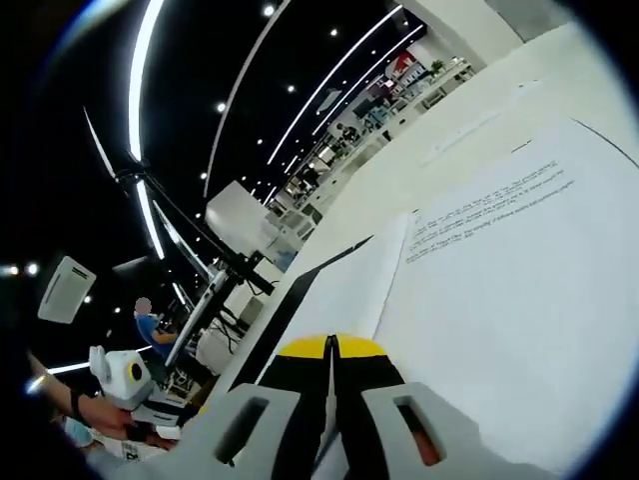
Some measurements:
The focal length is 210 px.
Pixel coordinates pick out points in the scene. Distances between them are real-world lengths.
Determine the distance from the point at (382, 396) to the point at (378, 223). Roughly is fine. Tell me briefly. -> 251 millimeters or so.
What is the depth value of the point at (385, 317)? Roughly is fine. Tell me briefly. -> 131 millimeters.
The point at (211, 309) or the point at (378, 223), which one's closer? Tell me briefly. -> The point at (378, 223) is in front.
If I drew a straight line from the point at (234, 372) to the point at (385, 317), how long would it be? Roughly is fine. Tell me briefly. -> They're about 351 millimeters apart.
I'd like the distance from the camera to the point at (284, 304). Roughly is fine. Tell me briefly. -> 381 millimeters.
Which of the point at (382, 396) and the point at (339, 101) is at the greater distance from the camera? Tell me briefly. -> That's the point at (339, 101).
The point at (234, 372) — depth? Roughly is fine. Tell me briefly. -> About 323 millimeters from the camera.
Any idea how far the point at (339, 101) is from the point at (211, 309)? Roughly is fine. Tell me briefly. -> The distance is about 6401 millimeters.
